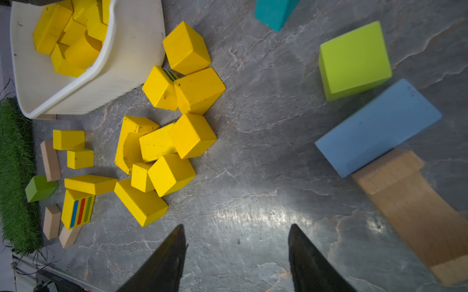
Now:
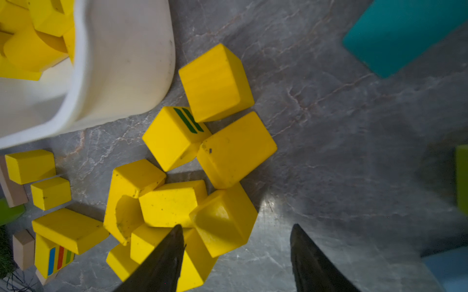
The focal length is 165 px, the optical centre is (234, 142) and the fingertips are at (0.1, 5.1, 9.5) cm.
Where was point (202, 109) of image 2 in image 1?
[174, 59]
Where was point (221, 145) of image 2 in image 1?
[187, 82]
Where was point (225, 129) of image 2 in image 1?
[190, 75]
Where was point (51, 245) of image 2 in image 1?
[76, 197]
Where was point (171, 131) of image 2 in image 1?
[158, 79]
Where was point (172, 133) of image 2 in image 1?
[159, 80]
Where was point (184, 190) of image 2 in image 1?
[168, 125]
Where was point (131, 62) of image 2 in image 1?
[136, 38]
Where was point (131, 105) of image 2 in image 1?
[136, 71]
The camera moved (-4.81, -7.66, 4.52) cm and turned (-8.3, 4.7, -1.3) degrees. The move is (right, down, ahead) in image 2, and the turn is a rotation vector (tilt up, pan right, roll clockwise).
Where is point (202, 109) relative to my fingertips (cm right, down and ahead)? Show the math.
Same point in image 1: (174, 59)
Lens distortion: small, but non-square pixels can throw off triangulation
Estimated depth ≈ 9.0 cm
Right of the camera ≈ -1.8 cm
Down from the camera ≈ -1.6 cm
Offset = (right, down, depth) - fingertips = (-1.8, -1.6, 9.0) - (0.1, 5.1, 9.5) = (-1.9, -6.7, -0.5) cm
Would the fingertips close on that exact spot? no
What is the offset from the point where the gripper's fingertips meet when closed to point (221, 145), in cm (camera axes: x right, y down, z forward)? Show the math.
Same point in image 1: (187, 82)
Lens distortion: small
Without the rotation = (187, 82) rotated by (8.3, -4.7, 1.3) degrees = (170, 50)
Shift in y = 50 - 145 = -95 px
Pixels from centre = 50 - 142 = -92 px
Depth = (focal length · move down - pixels from centre · move ahead) / shift = (165 · (-7.66) - (-92) · 4.52) / (-95) = (-1263.9 - (-415.84)) / (-95) = -848.06 / (-95) = 8.9 cm
Right of the camera = (x - centre x) · depth / focal length = (221 - 234) · 8.9 / 165 = -0.7 cm
Down from the camera = (y - centre y) · depth / focal length = (145 - 142) · 8.9 / 165 = 0.2 cm
Offset = (right, down, depth) - fingertips = (-0.7, 0.2, 8.9) - (0.1, 5.1, 9.5) = (-0.8, -4.9, -0.6) cm
Would the fingertips close on that exact spot? no
